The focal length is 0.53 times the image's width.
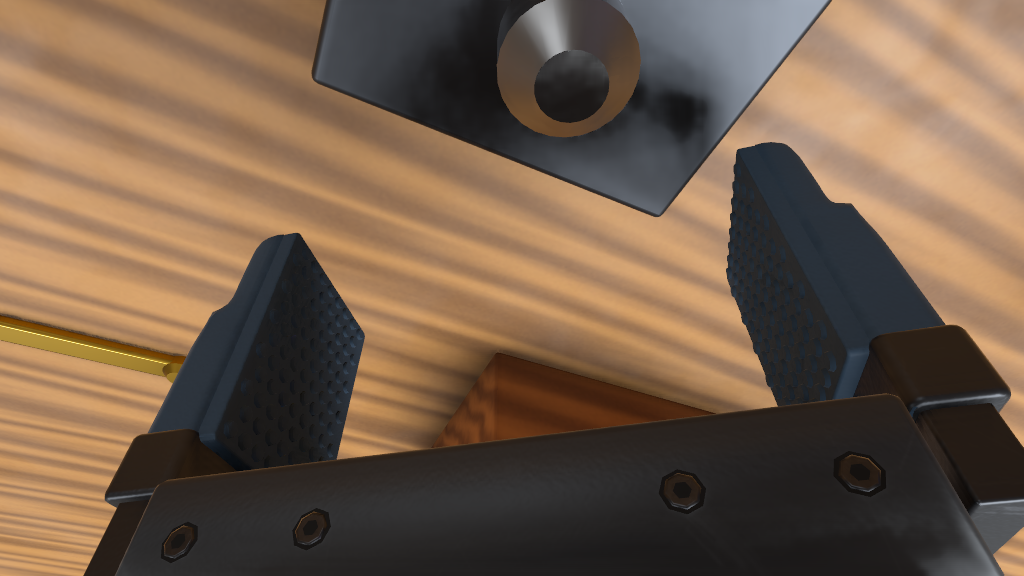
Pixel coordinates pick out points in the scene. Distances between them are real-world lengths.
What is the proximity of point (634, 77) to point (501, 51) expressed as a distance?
0.080 ft

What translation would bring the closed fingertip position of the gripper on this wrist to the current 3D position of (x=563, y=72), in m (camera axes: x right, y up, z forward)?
(0.006, 0.029, -0.037)

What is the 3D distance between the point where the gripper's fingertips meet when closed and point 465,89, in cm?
3.9

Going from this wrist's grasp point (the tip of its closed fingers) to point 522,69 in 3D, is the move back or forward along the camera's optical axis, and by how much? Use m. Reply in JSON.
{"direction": "back", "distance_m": 0.035}

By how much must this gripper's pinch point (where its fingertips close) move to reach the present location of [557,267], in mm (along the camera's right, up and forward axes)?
(16, 1, 90)

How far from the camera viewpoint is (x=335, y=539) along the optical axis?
64 mm

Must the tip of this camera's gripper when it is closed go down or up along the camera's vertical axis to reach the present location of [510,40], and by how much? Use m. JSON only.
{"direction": "up", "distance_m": 0.035}

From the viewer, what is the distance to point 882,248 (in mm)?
84

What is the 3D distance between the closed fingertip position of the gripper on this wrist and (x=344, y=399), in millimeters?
55

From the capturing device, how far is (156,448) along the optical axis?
8.7 centimetres

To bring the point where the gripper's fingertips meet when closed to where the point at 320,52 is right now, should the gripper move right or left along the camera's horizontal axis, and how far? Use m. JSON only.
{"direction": "left", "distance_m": 0.041}

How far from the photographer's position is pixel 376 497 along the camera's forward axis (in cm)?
6.7

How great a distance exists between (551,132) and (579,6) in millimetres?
23

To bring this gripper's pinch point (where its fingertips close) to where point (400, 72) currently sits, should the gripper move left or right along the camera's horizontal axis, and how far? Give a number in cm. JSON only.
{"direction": "left", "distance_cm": 2.6}

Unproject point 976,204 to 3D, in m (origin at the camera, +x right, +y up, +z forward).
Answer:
(0.170, 0.031, 0.202)

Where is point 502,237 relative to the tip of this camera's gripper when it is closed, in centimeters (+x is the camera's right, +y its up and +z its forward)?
(-0.6, 1.2, 7.9)

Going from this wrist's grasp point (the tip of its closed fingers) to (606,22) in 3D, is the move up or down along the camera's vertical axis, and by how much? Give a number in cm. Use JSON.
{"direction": "up", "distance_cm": 3.7}

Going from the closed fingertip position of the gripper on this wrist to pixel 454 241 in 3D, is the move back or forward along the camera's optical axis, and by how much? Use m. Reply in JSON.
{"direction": "forward", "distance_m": 0.080}

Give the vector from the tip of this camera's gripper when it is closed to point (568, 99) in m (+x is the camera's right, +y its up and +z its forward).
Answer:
(0.007, 0.025, -0.034)
